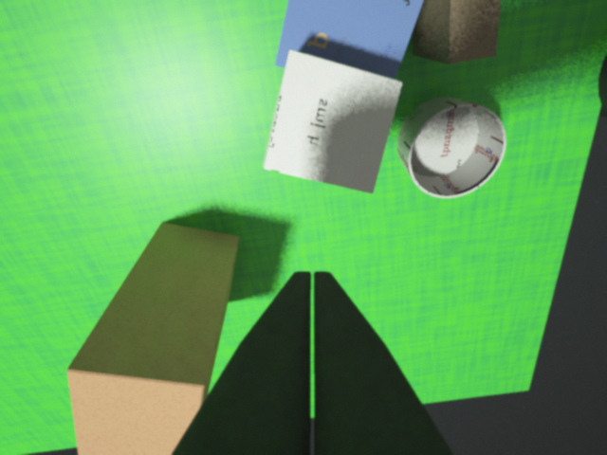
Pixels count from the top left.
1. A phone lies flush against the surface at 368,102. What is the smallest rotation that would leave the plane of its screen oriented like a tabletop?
20°
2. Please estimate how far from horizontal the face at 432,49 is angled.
90°
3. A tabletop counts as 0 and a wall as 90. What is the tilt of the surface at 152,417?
0°
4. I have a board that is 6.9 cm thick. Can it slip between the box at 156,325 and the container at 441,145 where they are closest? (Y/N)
Y
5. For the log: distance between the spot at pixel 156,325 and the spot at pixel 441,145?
23.4 cm
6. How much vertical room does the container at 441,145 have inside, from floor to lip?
3.3 cm
